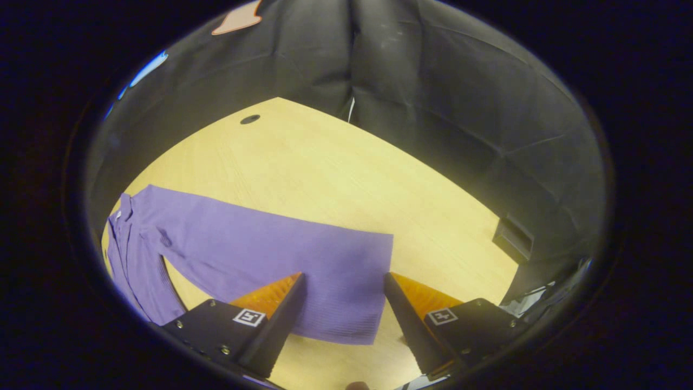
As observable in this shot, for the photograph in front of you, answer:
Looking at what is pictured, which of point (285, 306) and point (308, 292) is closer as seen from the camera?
point (285, 306)

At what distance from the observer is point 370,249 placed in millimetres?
161

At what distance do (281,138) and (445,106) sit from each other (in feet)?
1.265

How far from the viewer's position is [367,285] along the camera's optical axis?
139 mm

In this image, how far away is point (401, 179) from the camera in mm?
220

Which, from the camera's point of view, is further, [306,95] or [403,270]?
[306,95]

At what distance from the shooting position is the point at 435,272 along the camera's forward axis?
0.145 meters

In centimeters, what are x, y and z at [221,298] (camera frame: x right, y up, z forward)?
(-12.7, -11.3, 11.2)

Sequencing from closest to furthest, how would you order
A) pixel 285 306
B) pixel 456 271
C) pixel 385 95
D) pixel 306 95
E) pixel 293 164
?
pixel 285 306, pixel 456 271, pixel 293 164, pixel 385 95, pixel 306 95

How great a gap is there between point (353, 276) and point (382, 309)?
1.78 inches

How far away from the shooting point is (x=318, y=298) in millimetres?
128

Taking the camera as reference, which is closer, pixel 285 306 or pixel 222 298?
pixel 285 306

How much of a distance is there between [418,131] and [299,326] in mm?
522

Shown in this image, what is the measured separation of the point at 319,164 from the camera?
232 millimetres

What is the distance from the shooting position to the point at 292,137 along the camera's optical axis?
275 mm

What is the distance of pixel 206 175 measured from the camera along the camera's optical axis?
216 millimetres

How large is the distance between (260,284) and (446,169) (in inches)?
19.81

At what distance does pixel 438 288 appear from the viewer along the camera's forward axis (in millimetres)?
132

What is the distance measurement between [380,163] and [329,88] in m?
0.442

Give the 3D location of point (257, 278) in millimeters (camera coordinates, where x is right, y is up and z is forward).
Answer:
(-86, -86, 134)

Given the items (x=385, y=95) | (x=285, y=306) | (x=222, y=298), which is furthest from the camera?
(x=385, y=95)

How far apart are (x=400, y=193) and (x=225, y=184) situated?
241 mm

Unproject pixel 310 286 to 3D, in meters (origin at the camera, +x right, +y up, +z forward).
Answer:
(-0.033, -0.088, 0.135)
